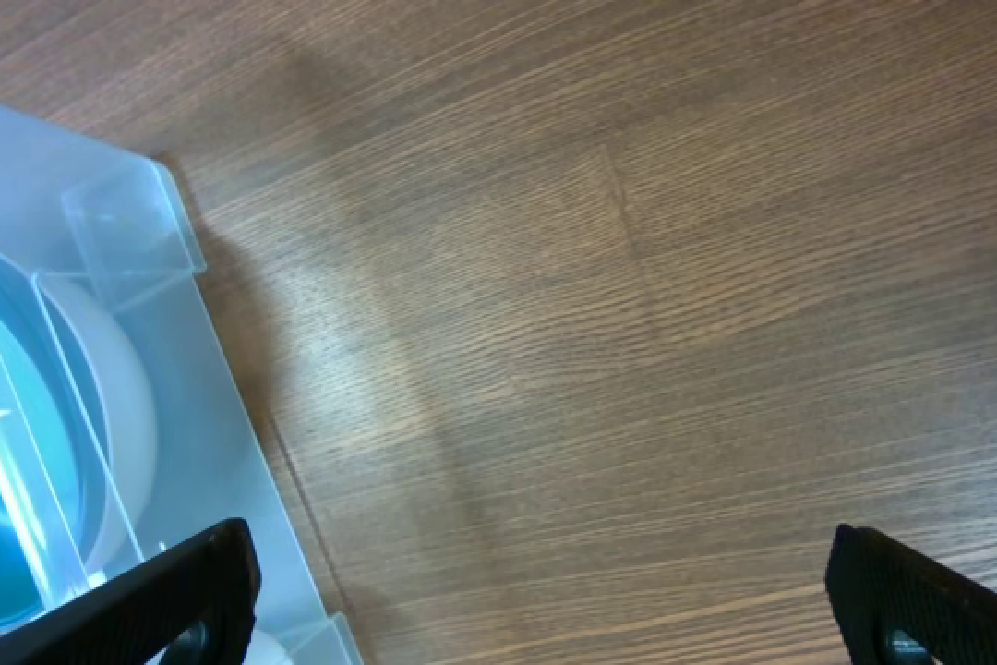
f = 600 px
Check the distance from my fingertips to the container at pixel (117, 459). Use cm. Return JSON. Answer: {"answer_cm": 22.7}
